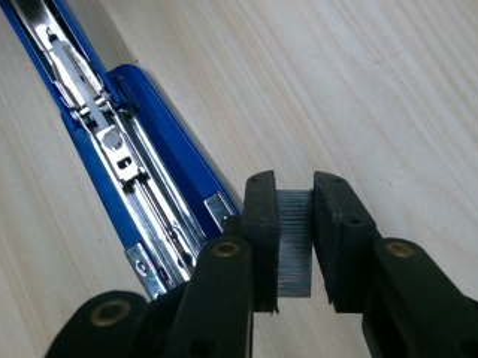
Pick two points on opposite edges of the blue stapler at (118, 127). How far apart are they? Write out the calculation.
Actual size ≈ 4.8 cm
Edges: (77, 148), (165, 104)
Apparent size = √((165 − 77)² + (148 − 104)²) = 98 px
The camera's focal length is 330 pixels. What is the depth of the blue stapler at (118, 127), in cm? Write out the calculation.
Distance = focal length × actual size ÷ apparent size = 330 × 4.8 ÷ 98 = 16.2 cm
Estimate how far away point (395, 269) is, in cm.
6.2
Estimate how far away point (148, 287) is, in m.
0.15
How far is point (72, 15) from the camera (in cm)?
14.9
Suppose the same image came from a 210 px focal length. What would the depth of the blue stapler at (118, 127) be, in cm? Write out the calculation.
Distance = focal length × actual size ÷ apparent size = 210 × 4.8 ÷ 98 = 10.3 cm
